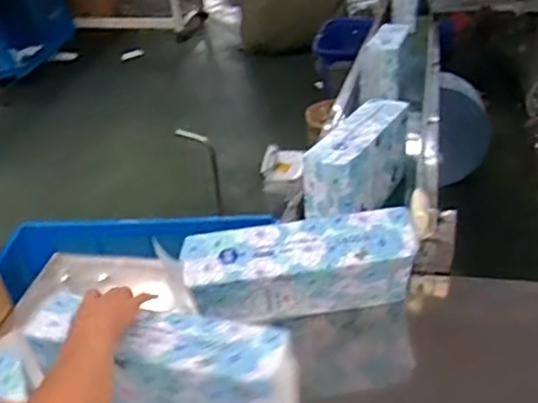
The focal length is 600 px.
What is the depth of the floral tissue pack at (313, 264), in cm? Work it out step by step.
Edges: (184, 280), (418, 246)
Real span ≈ 37.0 cm
Span in the image = √((418 - 184)² + (280 - 246)²) = 236 px
Distance = focal length × real span / span in the image = 600 × 37.0 / 236 = 94.1 cm
